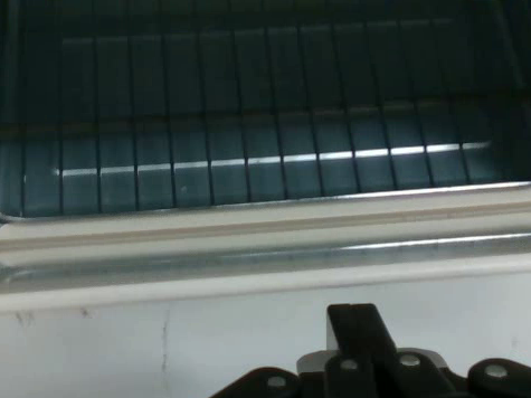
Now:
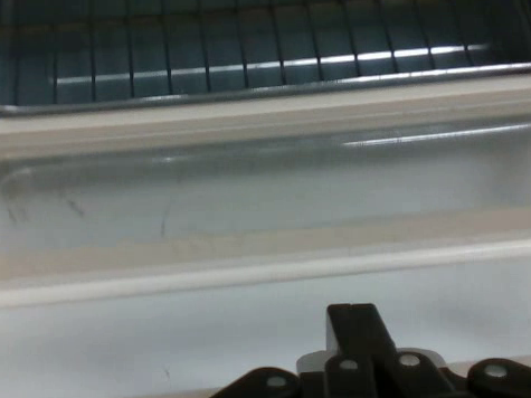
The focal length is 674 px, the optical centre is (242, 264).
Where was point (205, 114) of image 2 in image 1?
[208, 224]
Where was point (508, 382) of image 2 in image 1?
on the gripper
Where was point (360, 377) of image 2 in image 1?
on the gripper
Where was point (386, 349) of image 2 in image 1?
on the gripper
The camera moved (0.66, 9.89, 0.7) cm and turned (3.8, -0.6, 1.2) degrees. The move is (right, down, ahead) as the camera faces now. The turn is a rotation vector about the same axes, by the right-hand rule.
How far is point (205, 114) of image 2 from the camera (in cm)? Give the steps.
Match in image 1: (208, 224)
Lens distortion: small
With the camera's turn undone = (208, 224) rotated by (-3.8, 0.6, -1.2) degrees = (215, 269)
Parallax in y = 269 - 114 = 155 px
Pixels from centre = 269 - 264 = 5 px
Depth = (focal length * move down - pixels from centre * move ahead) / parallax = (674 * 9.89 - 5 * 0.7) / 155 = (6665.86 - 3.5) / 155 = 6662.36 / 155 = 43.0 cm
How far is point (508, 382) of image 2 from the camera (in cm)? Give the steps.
Match in image 1: it moves with the camera, so can't triangulate
Estimated depth ≈ 14.1 cm
